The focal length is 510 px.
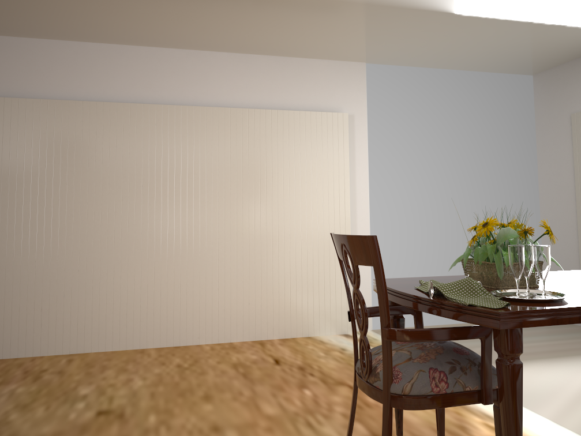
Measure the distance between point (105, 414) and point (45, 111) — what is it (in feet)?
7.79

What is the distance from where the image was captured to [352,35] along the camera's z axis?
396 centimetres

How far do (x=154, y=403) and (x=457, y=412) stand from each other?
1605 mm

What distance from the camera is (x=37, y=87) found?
3.95 meters

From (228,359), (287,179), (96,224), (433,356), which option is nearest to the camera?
(433,356)

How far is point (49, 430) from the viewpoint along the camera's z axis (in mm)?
2530

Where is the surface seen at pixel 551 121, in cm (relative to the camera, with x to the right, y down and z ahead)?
(256, -94, 496)

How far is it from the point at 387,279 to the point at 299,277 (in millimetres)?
2499

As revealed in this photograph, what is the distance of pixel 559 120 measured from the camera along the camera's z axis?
15.9 ft

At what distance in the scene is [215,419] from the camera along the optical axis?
8.67ft

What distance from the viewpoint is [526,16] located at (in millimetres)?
3613

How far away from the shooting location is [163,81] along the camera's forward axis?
4196 mm

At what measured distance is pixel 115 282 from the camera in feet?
13.2

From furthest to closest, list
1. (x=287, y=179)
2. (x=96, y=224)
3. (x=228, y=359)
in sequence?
(x=287, y=179)
(x=96, y=224)
(x=228, y=359)

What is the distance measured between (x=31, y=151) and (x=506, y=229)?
138 inches

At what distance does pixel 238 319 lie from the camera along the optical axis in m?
4.28

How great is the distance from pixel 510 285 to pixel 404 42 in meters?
3.00

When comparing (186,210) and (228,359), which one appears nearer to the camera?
(228,359)

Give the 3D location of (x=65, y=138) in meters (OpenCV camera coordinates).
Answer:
(-1.75, -0.62, 3.93)

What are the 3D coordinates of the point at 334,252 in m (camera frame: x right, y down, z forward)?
(0.39, 0.30, 4.50)

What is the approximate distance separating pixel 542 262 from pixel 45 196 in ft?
11.7

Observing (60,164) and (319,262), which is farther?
(319,262)

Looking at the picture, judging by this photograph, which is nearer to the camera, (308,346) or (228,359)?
(228,359)
